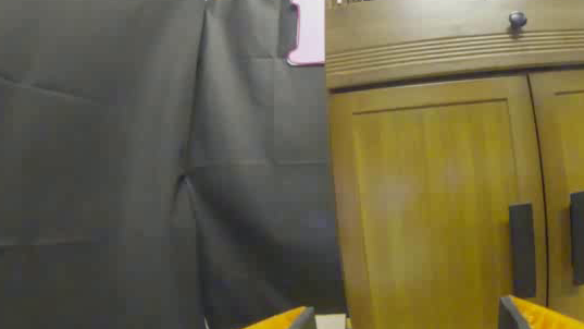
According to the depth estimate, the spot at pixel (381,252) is 44 centimetres from the camera.
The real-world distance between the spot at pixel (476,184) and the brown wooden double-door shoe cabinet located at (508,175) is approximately 4 centimetres.
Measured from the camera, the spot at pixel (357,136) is 46 centimetres away.
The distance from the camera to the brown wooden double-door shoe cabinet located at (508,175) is 38 centimetres.
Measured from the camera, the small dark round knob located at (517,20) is 37 centimetres away.
